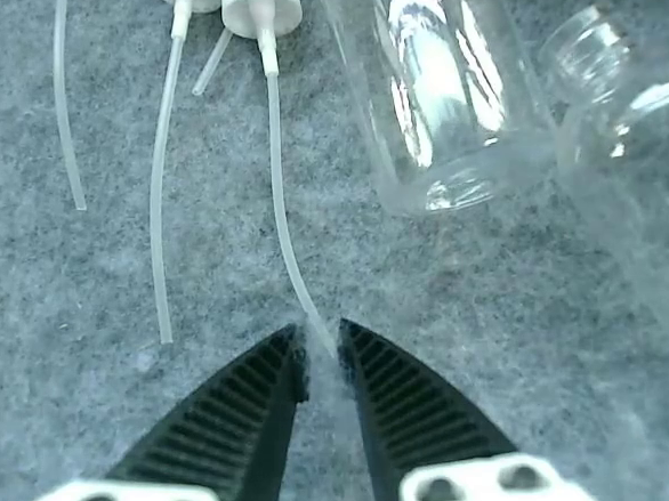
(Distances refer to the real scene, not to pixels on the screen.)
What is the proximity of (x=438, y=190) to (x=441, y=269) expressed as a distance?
0.02 meters

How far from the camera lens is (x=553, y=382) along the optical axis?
0.13m

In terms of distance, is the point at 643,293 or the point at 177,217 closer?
the point at 643,293

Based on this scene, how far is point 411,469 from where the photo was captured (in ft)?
0.27

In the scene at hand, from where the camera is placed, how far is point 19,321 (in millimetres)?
166

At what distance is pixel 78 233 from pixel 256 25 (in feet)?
0.28

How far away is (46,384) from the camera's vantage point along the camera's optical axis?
0.525 ft

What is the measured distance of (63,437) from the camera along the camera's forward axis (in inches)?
6.13

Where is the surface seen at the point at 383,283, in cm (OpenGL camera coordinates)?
(1.3, -0.9, -14.3)

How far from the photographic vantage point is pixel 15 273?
0.17 meters

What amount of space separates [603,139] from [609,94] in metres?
0.01

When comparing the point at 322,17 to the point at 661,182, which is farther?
the point at 322,17

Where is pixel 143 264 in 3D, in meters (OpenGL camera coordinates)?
(-0.059, -0.004, -0.160)

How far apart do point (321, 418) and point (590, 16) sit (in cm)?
13.3

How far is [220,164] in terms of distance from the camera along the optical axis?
159 mm

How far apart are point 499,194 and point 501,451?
0.08 meters

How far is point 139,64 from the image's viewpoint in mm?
172

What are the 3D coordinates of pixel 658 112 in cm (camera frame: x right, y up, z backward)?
(8.5, 3.6, -13.6)

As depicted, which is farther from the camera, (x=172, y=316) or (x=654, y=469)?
(x=172, y=316)

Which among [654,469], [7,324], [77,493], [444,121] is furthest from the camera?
[7,324]

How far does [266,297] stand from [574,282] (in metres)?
0.08

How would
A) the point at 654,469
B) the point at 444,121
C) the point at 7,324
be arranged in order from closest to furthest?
1. the point at 654,469
2. the point at 444,121
3. the point at 7,324

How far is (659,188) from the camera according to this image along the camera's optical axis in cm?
13.3
